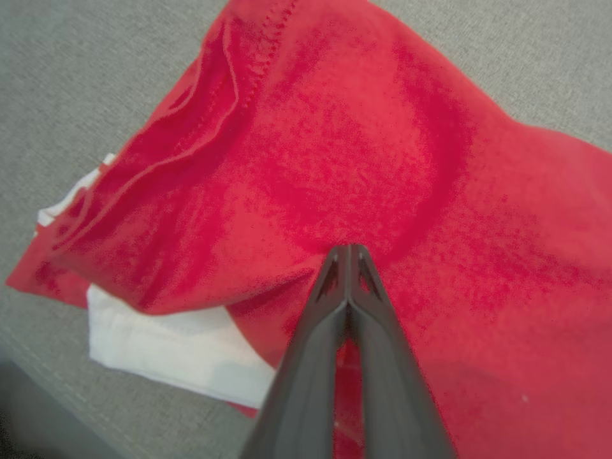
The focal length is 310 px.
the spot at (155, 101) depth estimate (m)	0.147
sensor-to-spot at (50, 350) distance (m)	0.135
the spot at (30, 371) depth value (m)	0.136
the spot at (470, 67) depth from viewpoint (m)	0.154
